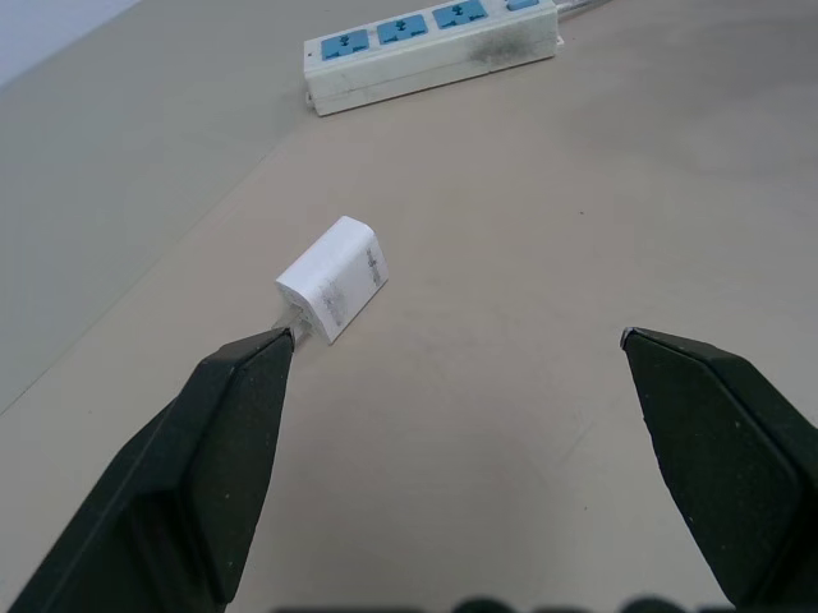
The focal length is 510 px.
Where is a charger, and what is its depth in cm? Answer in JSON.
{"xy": [334, 279], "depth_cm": 21.0}
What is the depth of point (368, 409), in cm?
20.2
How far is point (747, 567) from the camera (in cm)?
6.7
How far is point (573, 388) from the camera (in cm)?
19.1
